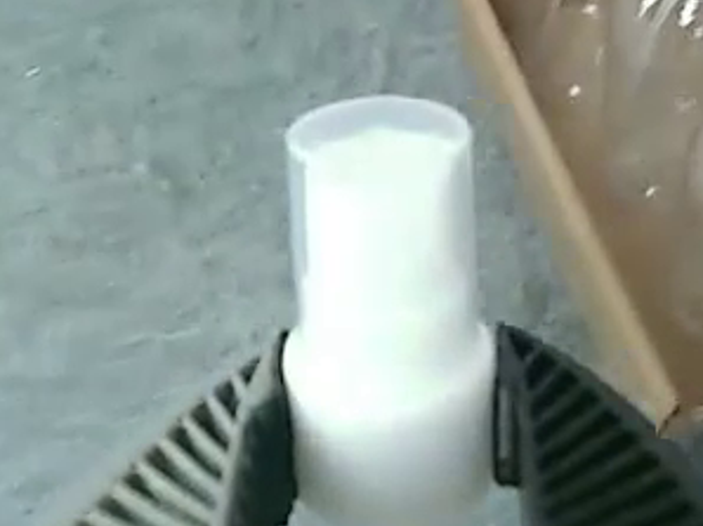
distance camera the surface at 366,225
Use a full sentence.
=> Looking through the camera, the surface at 366,225 is about 11.1 cm away.
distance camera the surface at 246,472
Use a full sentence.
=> Looking through the camera, the surface at 246,472 is about 10.5 cm away.
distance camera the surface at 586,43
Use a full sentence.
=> Looking through the camera, the surface at 586,43 is about 35.4 cm away.
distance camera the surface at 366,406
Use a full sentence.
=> Looking through the camera, the surface at 366,406 is about 11.7 cm away.
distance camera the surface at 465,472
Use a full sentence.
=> Looking through the camera, the surface at 465,472 is about 12.2 cm away.
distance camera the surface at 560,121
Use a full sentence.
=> Looking through the camera, the surface at 560,121 is about 36.1 cm away.
